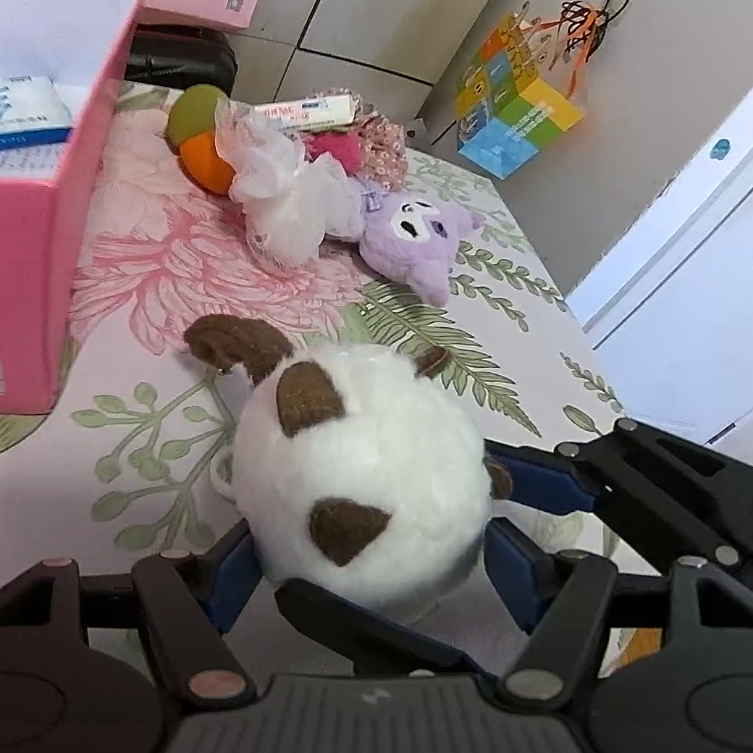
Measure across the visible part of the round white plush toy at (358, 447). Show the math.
Real size: about 7.9 cm
Endpoints: (327, 343), (411, 620)
Apparent size = sqrt((411 - 327)^2 + (620 - 343)^2) = 289 px
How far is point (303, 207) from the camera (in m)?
0.269
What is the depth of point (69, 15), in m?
0.253
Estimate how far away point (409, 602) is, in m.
0.133
